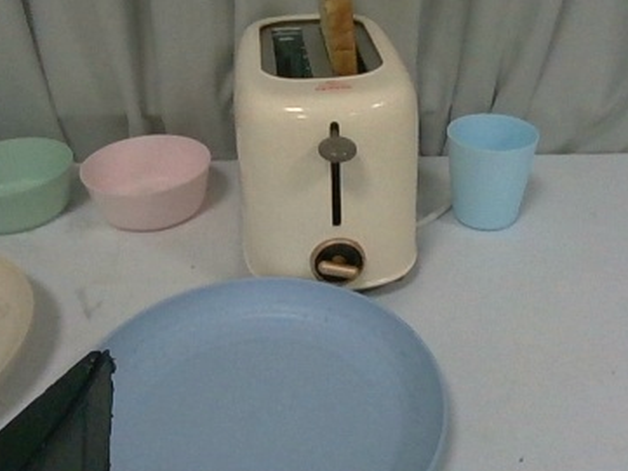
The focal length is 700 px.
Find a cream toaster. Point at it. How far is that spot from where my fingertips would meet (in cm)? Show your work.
Where the fingertips would meet: at (366, 355), depth ≈ 10.0 cm
Cream toaster: at (329, 143), depth ≈ 44.5 cm
Ahead = object depth - fingertip depth = 44.5 - 10.0 = 34.5 cm
Right of the fingertips ≈ 0.3 cm
Down from the fingertips ≈ -5.9 cm
Distance = sqrt(ahead^2 + right^2 + down^2) = sqrt(34.5^2 + 0.3^2 + (-5.9)^2) = 35.0 cm
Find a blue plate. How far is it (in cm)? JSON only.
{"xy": [279, 430], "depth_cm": 41.2}
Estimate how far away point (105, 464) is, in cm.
9.6
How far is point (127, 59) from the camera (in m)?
0.65
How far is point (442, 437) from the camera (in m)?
0.38
